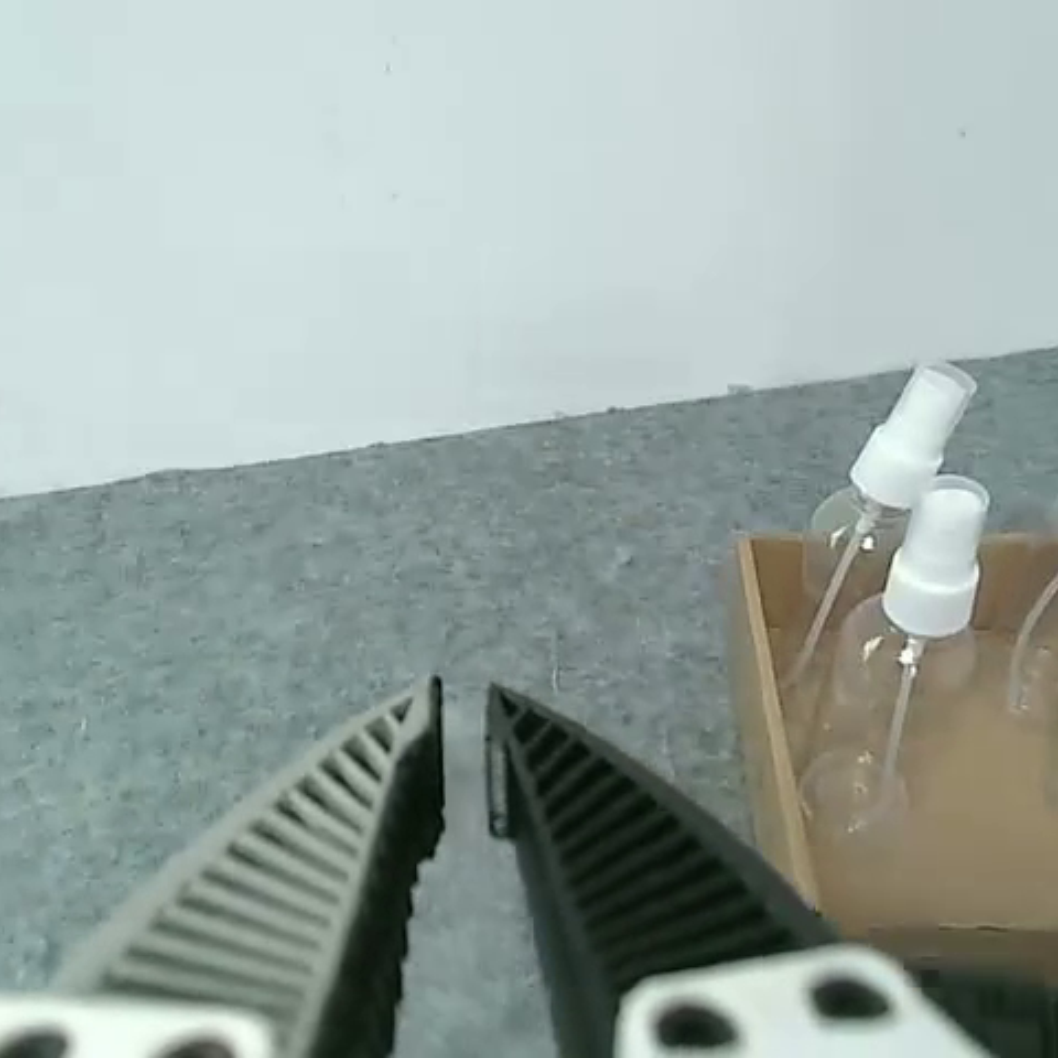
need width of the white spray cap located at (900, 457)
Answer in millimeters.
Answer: Approx. 19 millimeters.
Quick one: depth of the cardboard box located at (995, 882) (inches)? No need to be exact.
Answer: Approx. 13 inches.
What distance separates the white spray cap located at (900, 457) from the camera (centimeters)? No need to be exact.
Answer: Approx. 30 centimeters.
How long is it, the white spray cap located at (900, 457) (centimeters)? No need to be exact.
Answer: Approx. 5 centimeters.
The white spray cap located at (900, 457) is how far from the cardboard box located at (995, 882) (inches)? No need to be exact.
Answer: Approx. 6 inches.
